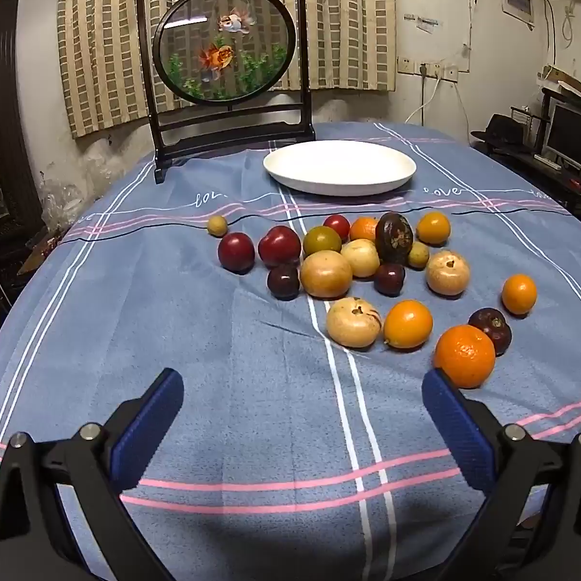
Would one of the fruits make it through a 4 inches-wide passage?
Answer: Yes
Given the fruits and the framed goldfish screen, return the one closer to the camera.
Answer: The fruits
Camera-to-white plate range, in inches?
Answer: Roughly 19.8 inches
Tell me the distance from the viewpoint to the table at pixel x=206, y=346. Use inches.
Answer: Roughly 8.8 inches
